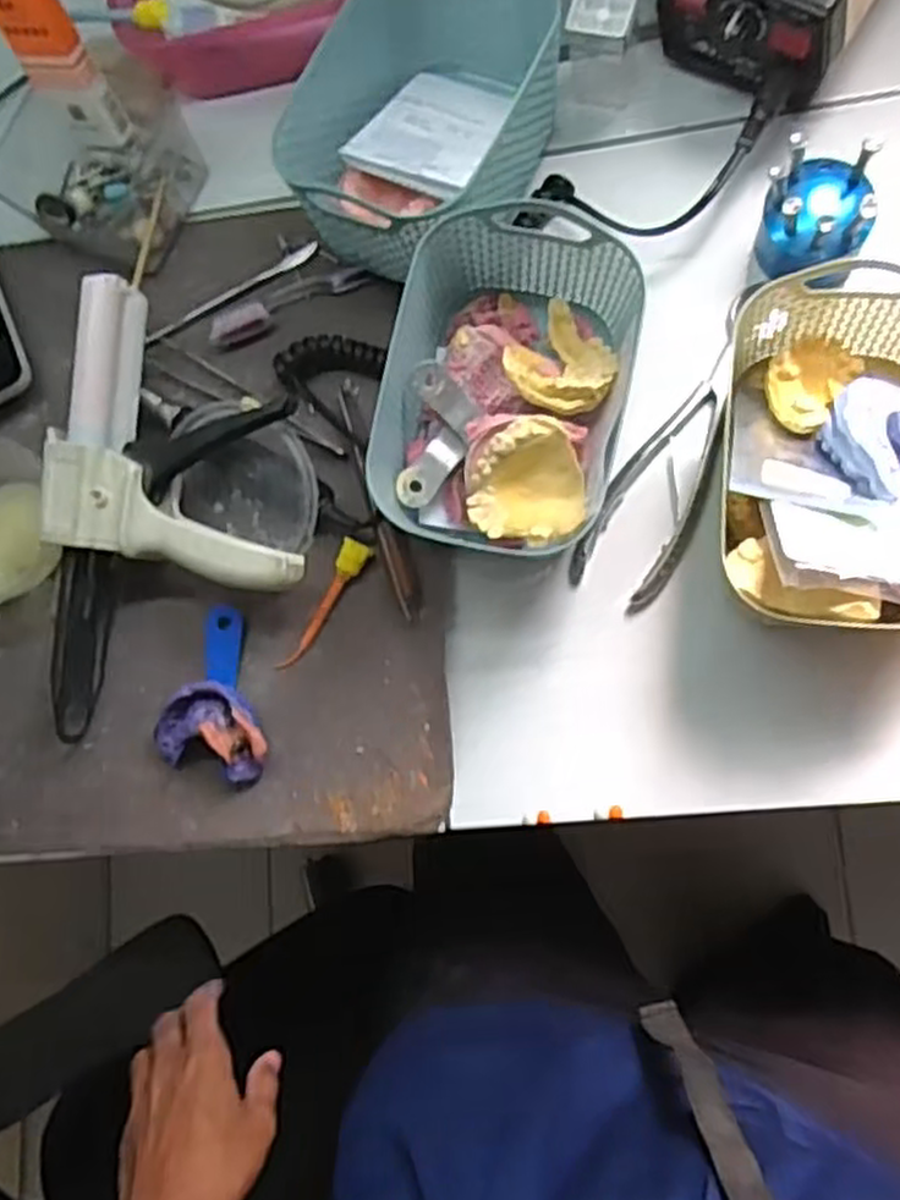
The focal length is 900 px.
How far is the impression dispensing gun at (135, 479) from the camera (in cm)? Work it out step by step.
Edges: (80, 287), (101, 692)
Real span ≈ 23.3 cm
Apparent span = √((101 - 80)² + (692 - 287)²) = 406 px
Depth = focal length × real span / apparent span = 900 × 23.3 / 406 = 51.7 cm
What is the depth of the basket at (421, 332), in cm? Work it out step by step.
Edges: (545, 201), (468, 550)
Real span ≈ 19.2 cm
Apparent span = √((545 - 468)² + (550 - 201)²) = 357 px
Depth = focal length × real span / apparent span = 900 × 19.2 / 357 = 48.4 cm
